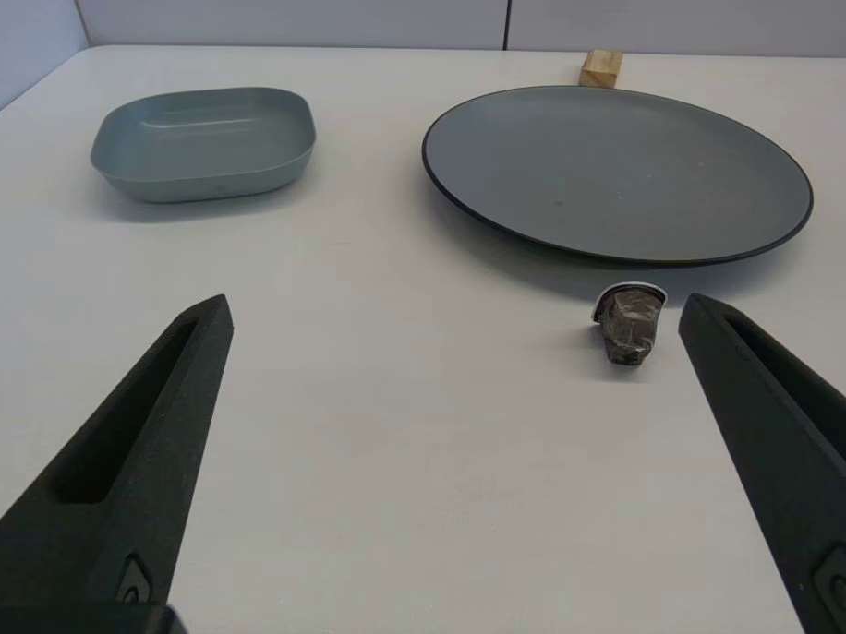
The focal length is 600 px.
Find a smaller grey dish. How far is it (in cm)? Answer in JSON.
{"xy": [202, 144], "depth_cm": 40.2}
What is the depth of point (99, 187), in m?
0.365
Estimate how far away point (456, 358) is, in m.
0.260
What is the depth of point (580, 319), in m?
0.281
